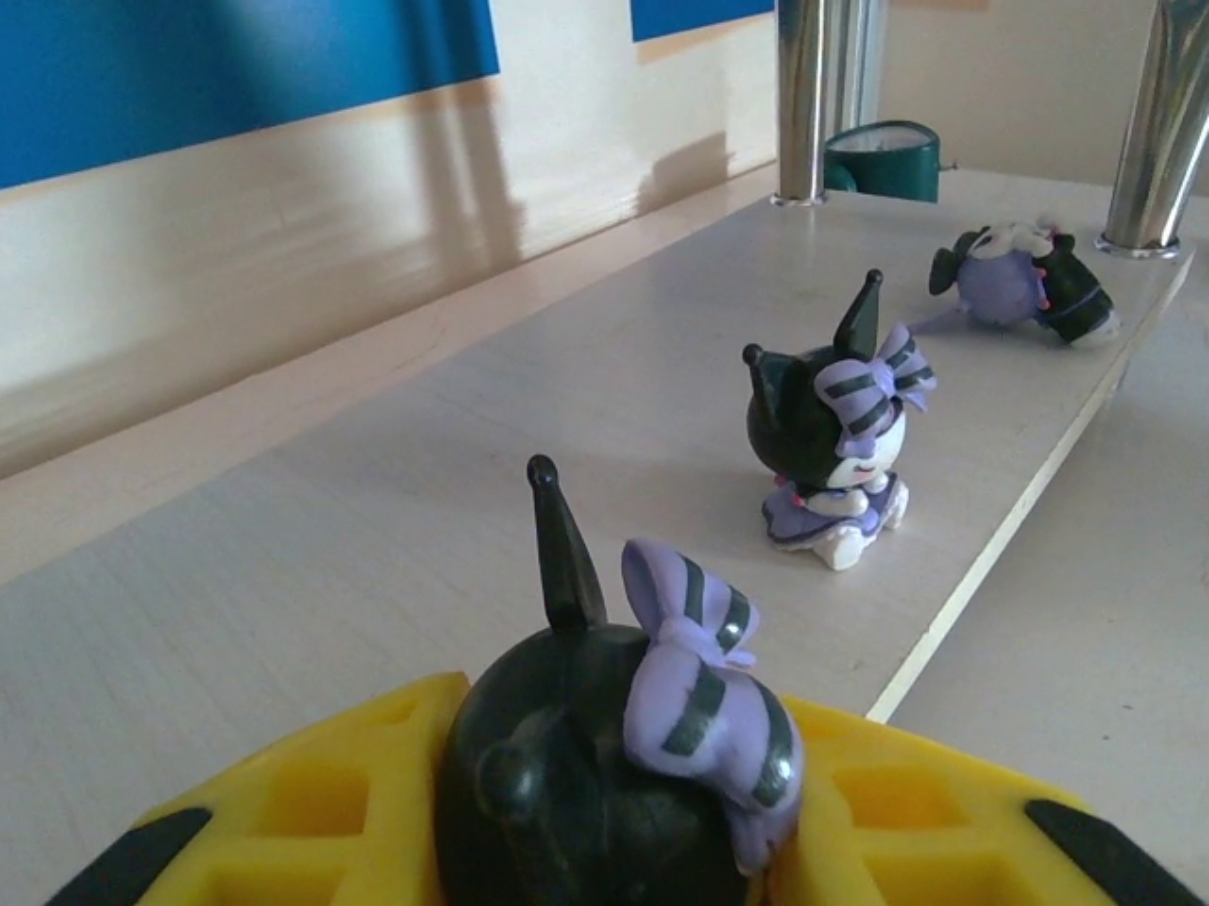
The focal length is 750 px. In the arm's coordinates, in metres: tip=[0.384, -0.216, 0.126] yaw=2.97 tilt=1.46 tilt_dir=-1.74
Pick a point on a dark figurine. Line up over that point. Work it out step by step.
Dark figurine: pixel (624, 769)
Going straight down, the gripper lands at: (617, 728)
Gap right in the picture ~ 0.003 m
Gap up in the picture ~ -0.023 m
Picture right, in the arm's axes = (cos(yaw), sin(yaw)) = (cos(2.97), sin(2.97)) = (-0.985, 0.171)
Picture up, in the arm's axes = (-sin(yaw), cos(yaw)) = (-0.171, -0.985)
Move = gap right * picture right + gap up * picture up = 0.003 * (-0.985, 0.171) + (-0.023) * (-0.171, -0.985) = (0.001, 0.023) m
Target = tip + move = (0.384, -0.216) + (0.001, 0.023) = (0.385, -0.193) m
Length of the move = sqrt(0.001**2 + 0.023**2) = 0.023 m
Lined up to begin with (within 0.02 m)? 0.023 >= 0.02, so no
